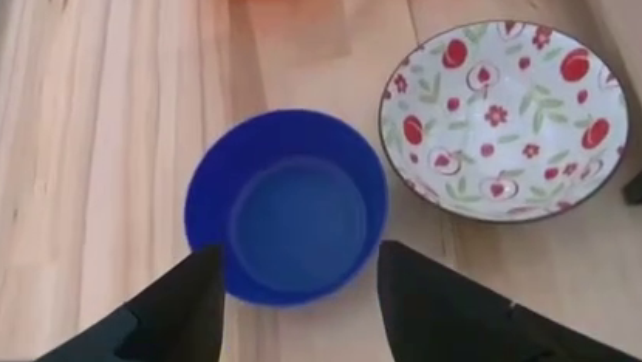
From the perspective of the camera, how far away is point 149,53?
1.329 feet

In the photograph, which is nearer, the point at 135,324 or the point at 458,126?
the point at 135,324

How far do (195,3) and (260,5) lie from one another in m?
0.060

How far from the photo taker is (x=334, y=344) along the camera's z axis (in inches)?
11.54

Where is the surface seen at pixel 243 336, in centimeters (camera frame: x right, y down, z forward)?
(-4.8, 9.5, 30.3)

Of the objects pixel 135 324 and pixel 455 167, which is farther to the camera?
pixel 455 167

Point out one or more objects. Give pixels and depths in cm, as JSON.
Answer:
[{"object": "blue bowl", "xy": [286, 209], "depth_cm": 33.0}]

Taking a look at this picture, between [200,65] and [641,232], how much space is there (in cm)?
31.0

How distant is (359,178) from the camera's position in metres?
0.318

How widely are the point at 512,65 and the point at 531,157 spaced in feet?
0.179

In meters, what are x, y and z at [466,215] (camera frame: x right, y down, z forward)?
(0.070, 0.017, 0.257)

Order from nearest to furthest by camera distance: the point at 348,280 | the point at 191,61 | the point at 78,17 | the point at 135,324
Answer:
the point at 135,324 → the point at 348,280 → the point at 191,61 → the point at 78,17

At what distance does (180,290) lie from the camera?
0.078 metres

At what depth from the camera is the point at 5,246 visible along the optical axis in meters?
0.355

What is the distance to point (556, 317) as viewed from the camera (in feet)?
0.926

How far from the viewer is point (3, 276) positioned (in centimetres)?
34.6

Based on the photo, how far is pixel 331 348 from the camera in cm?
29.3

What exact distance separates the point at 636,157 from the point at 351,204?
162 millimetres
